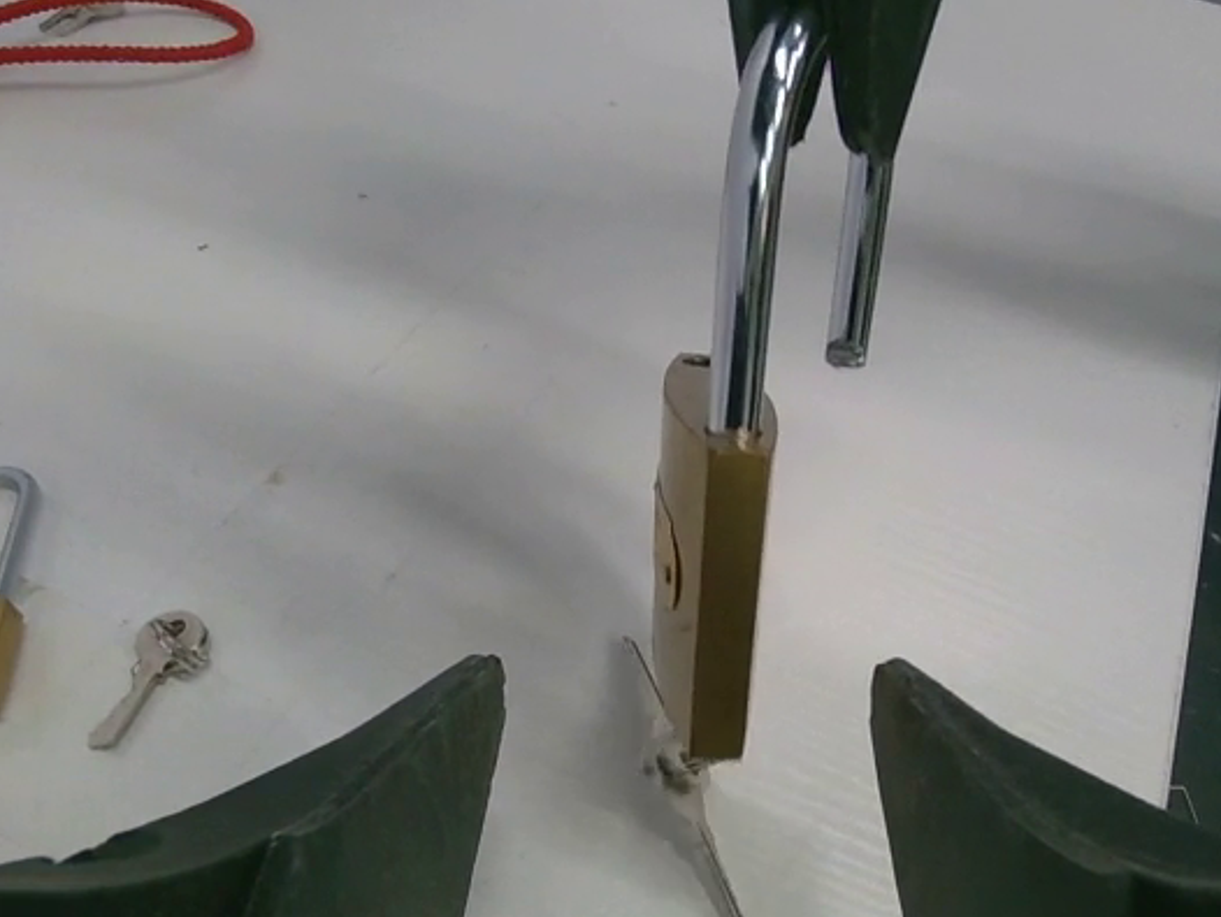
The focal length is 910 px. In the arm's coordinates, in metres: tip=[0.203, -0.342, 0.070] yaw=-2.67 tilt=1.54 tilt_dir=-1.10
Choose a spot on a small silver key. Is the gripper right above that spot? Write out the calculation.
Small silver key: at (692, 783)
Going straight down, the gripper lands at: (685, 678)
Offset right in the image ≈ 0.006 m
Offset up in the image ≈ 0.008 m (as if seen from straight overhead; perspective puts the point's pixel below the landing spot)
Image right, in the arm's axes = (cos(yaw), sin(yaw)) = (cos(-2.67), sin(-2.67)) = (-0.891, -0.454)
Image up, in the arm's axes = (-sin(yaw), cos(yaw)) = (0.454, -0.891)
Move = offset right · image right + offset up · image up = 0.006 · (-0.891, -0.454) + 0.008 · (0.454, -0.891) = (-0.002, -0.010) m
Target = tip + move = (0.203, -0.342) + (-0.002, -0.010) = (0.201, -0.352) m
Distance to move = √((-0.002)² + (-0.010)²) = 0.010 m
Lined up (within 0.02 m)? 0.010 < 0.02, so yes
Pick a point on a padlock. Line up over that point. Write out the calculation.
Padlock: at (1, 627)
Going straight down, the gripper lands at: (685, 678)
Offset right in the image ≈ -0.149 m
Offset up in the image ≈ 0.034 m
Image right, in the arm's axes = (cos(yaw), sin(yaw)) = (cos(-2.67), sin(-2.67)) = (-0.891, -0.454)
Image up, in the arm's axes = (-sin(yaw), cos(yaw)) = (0.454, -0.891)
Move = offset right · image right + offset up · image up = -0.149 · (-0.891, -0.454) + 0.034 · (0.454, -0.891) = (0.148, 0.037) m
Target = tip + move = (0.203, -0.342) + (0.148, 0.037) = (0.351, -0.305) m
Distance to move = √(0.148² + 0.037²) = 0.153 m
Lined up to begin with (within 0.02 m)? 0.153 ≥ 0.02, so no
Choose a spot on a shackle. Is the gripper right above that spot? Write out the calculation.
Shackle: at (17, 477)
Going straight down, the gripper lands at: (685, 678)
Offset right in the image ≈ -0.169 m
Offset up in the image ≈ 0.083 m
Image right, in the arm's axes = (cos(yaw), sin(yaw)) = (cos(-2.67), sin(-2.67)) = (-0.891, -0.454)
Image up, in the arm's axes = (-sin(yaw), cos(yaw)) = (0.454, -0.891)
Move = offset right · image right + offset up · image up = -0.169 · (-0.891, -0.454) + 0.083 · (0.454, -0.891) = (0.188, 0.003) m
Target = tip + move = (0.203, -0.342) + (0.188, 0.003) = (0.391, -0.339) m
Distance to move = √(0.188² + 0.003²) = 0.188 m
Lined up (within 0.02 m)? 0.188 ≥ 0.02, so no
